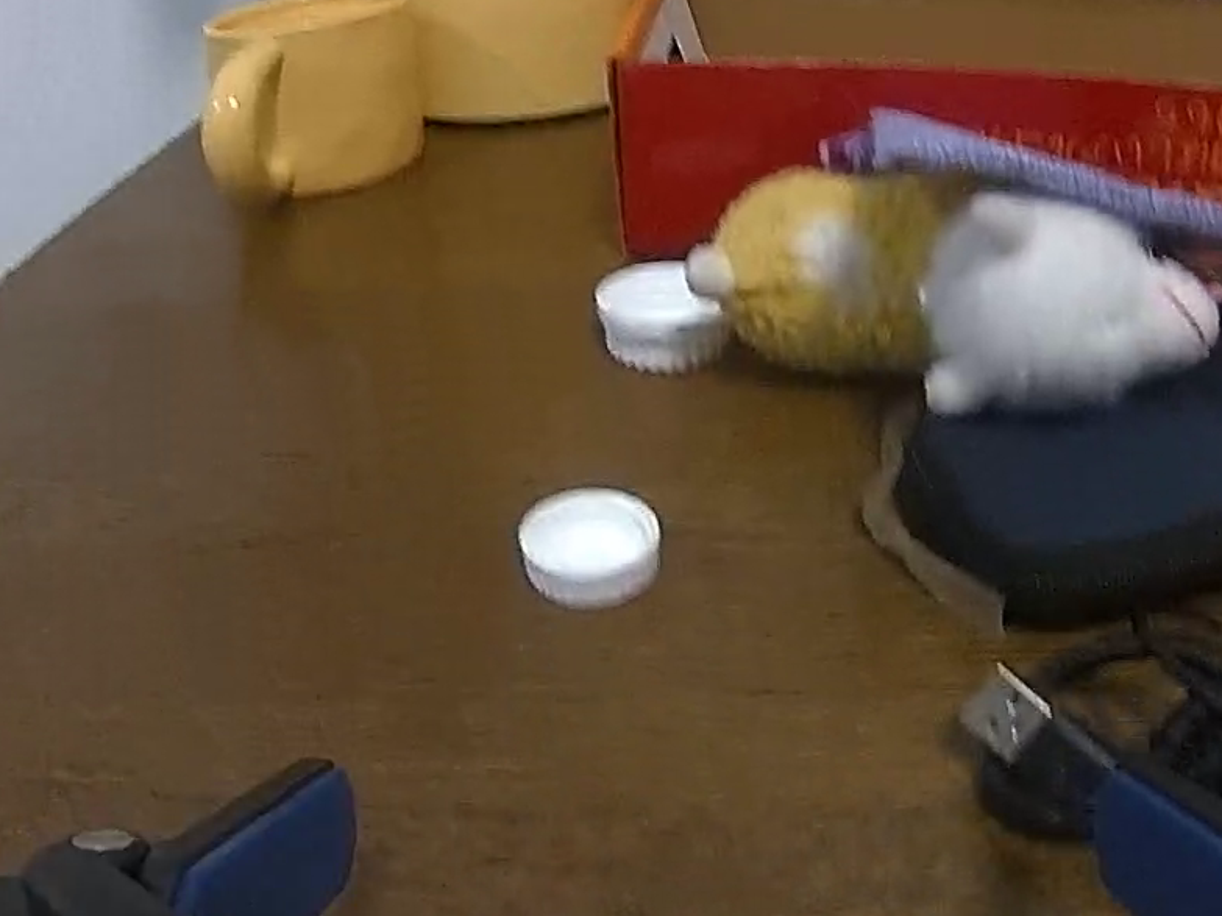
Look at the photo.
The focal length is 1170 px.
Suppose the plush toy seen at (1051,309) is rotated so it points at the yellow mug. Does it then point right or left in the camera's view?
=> left
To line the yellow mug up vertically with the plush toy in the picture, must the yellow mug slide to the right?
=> yes
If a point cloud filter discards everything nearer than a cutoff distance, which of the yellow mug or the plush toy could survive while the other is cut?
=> the yellow mug
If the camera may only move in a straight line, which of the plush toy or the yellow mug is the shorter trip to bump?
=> the plush toy
